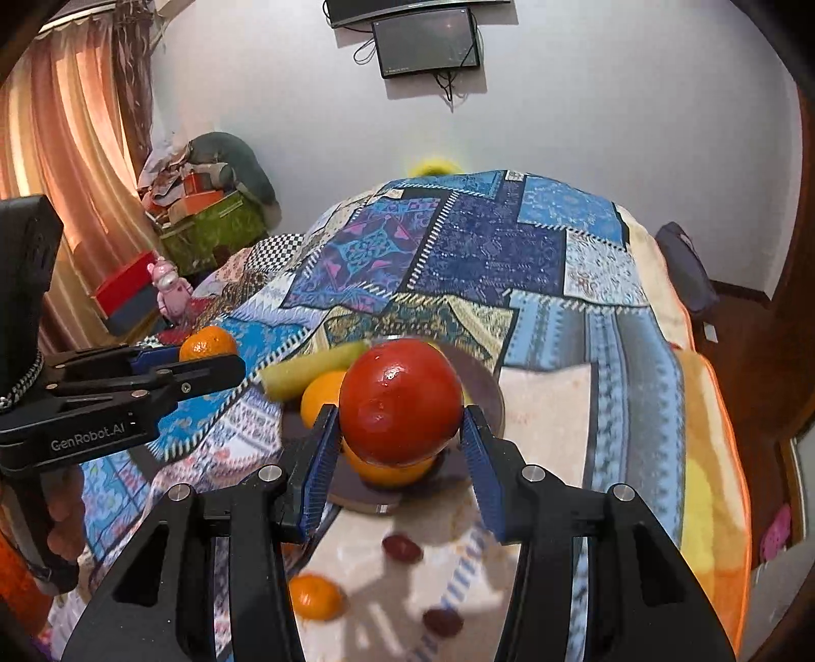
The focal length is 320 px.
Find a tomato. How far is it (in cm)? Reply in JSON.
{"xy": [400, 394], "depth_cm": 10.0}
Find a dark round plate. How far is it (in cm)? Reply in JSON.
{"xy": [349, 493], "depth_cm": 20.5}
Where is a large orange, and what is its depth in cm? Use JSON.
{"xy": [210, 341], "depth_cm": 15.2}
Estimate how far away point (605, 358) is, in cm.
24.1
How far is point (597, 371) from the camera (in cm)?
23.2
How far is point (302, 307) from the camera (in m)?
0.456
